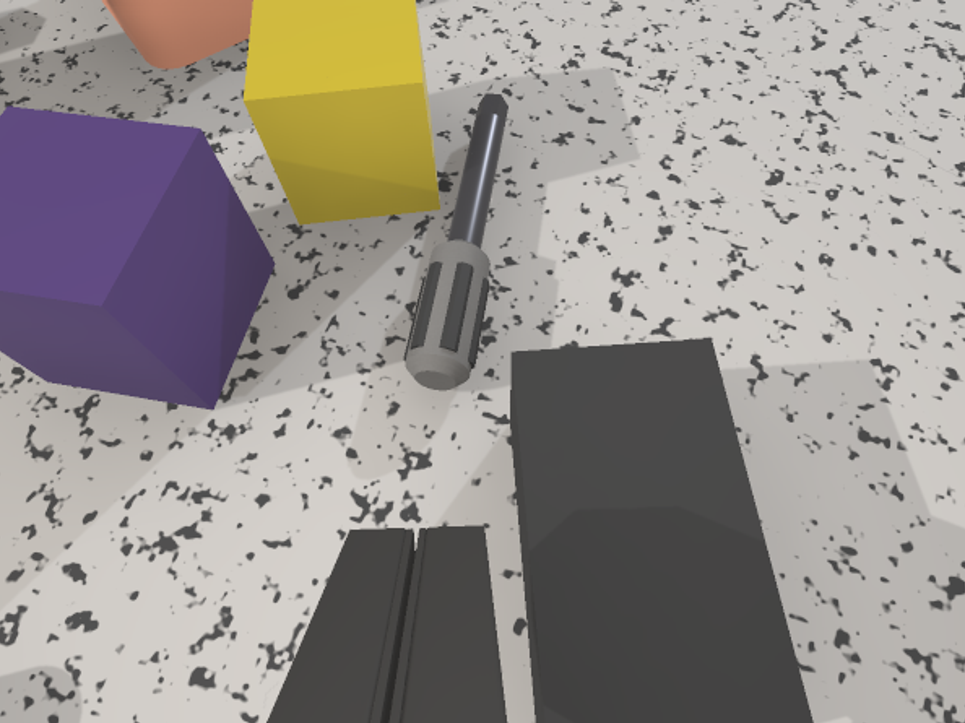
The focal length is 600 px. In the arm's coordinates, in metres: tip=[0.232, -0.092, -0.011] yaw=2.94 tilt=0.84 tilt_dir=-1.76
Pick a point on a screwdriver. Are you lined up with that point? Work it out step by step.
Screwdriver: pixel (458, 267)
Where the gripper would land, going straight down: (451, 624)
Error right in the image ≈ 0.003 m
Error up in the image ≈ 0.083 m
Image right, in the arm's axes = (cos(yaw), sin(yaw)) = (cos(2.94), sin(2.94)) = (-0.980, 0.200)
Image up, in the arm's axes = (-sin(yaw), cos(yaw)) = (-0.200, -0.980)
Move = error right × image right + error up × image up = 0.003 × (-0.980, 0.200) + 0.083 × (-0.200, -0.980) = (-0.020, -0.081) m
Target = tip + move = (0.232, -0.092) + (-0.020, -0.081) = (0.212, -0.173) m
Distance to move = √((-0.020)² + (-0.081)²) = 0.083 m
Lined up (within 0.02 m)? 0.083 ≥ 0.02, so no
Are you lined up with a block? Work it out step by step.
Block: pixel (649, 572)
Where the gripper would land, going straight down: (451, 624)
Error right in the image ≈ 0.036 m
Error up in the image ≈ 0.004 m
Image right, in the arm's axes = (cos(yaw), sin(yaw)) = (cos(2.94), sin(2.94)) = (-0.980, 0.200)
Image up, in the arm's axes = (-sin(yaw), cos(yaw)) = (-0.200, -0.980)
Move = error right × image right + error up × image up = 0.036 × (-0.980, 0.200) + 0.004 × (-0.200, -0.980) = (-0.036, 0.003) m
Target = tip + move = (0.232, -0.092) + (-0.036, 0.003) = (0.196, -0.089) m
Distance to move = √((-0.036)² + 0.003²) = 0.036 m
Lined up (within 0.02 m)? 0.036 ≥ 0.02, so no
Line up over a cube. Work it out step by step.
Cube: pixel (109, 255)
Where the gripper would land, going straight down: (451, 624)
Error right in the image ≈ -0.064 m
Error up in the image ≈ 0.067 m
Image right, in the arm's axes = (cos(yaw), sin(yaw)) = (cos(2.94), sin(2.94)) = (-0.980, 0.200)
Image up, in the arm's axes = (-sin(yaw), cos(yaw)) = (-0.200, -0.980)
Move = error right × image right + error up × image up = -0.064 × (-0.980, 0.200) + 0.067 × (-0.200, -0.980) = (0.049, -0.078) m
Target = tip + move = (0.232, -0.092) + (0.049, -0.078) = (0.281, -0.170) m
Distance to move = √(0.049² + (-0.078)²) = 0.092 m
Already lined up (within 0.02 m)? 0.092 ≥ 0.02, so no
